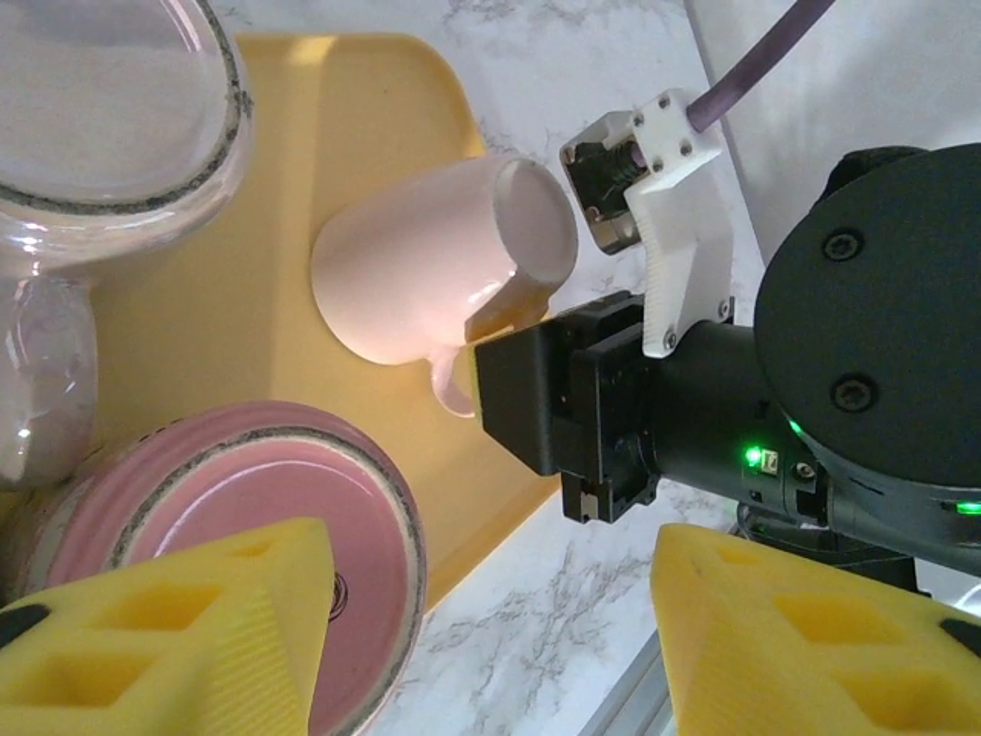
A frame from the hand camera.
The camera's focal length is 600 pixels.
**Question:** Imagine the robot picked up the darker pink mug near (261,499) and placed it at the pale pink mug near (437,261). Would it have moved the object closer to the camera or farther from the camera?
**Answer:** farther

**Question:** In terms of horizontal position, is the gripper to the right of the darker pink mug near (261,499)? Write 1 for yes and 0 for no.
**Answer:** 1

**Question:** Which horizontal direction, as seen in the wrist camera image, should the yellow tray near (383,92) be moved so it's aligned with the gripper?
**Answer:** right

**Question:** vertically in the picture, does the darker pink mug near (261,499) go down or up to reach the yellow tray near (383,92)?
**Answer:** up

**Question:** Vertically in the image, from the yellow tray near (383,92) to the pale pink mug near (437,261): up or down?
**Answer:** down

